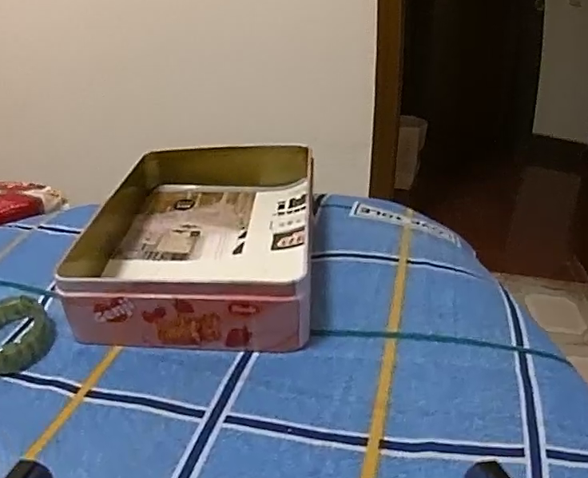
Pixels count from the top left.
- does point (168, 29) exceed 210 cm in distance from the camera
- no
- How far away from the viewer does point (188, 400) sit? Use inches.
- It's roughly 9.1 in from the lens.
